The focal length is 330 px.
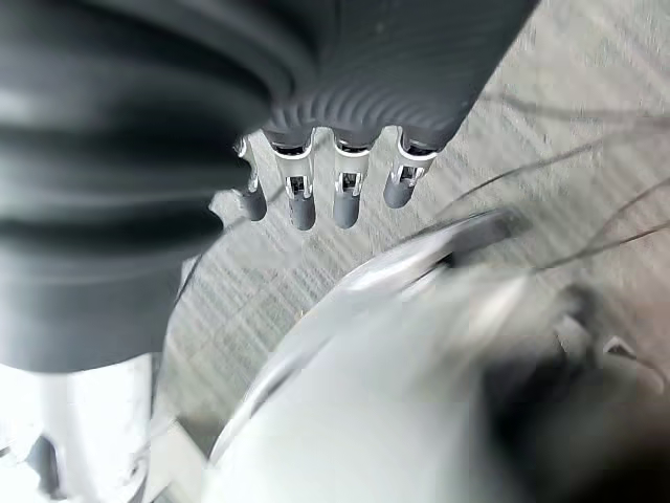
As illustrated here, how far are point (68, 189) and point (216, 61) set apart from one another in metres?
0.026

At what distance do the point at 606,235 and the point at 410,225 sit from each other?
304mm

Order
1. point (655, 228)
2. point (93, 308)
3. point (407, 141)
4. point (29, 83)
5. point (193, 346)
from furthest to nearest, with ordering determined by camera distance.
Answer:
point (193, 346) > point (655, 228) > point (407, 141) > point (93, 308) > point (29, 83)

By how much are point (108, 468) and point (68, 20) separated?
0.255 feet

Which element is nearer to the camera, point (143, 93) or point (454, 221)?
point (143, 93)

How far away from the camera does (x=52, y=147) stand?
0.127 ft

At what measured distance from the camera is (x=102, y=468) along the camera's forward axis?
0.067 metres

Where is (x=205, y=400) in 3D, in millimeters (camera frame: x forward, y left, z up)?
(844, 291, -337)

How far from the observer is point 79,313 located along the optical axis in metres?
0.054

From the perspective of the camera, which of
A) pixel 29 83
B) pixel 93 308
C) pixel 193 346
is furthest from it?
pixel 193 346

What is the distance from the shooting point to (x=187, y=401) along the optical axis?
86.1 cm

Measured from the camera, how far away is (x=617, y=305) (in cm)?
54.2

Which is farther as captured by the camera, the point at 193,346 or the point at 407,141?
the point at 193,346

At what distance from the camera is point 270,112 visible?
0.069 m

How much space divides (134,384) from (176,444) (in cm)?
88.9

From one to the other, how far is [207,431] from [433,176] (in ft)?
2.661

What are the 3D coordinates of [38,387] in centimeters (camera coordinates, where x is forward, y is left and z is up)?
(5.4, 4.6, -1.9)

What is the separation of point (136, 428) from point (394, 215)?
601 mm

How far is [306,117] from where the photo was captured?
0.088 meters

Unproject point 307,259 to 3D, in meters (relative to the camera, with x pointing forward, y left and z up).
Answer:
(0.699, 0.027, 0.020)

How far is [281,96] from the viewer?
0.068 metres

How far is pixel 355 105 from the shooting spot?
0.082 metres

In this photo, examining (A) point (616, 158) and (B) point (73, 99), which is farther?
(A) point (616, 158)
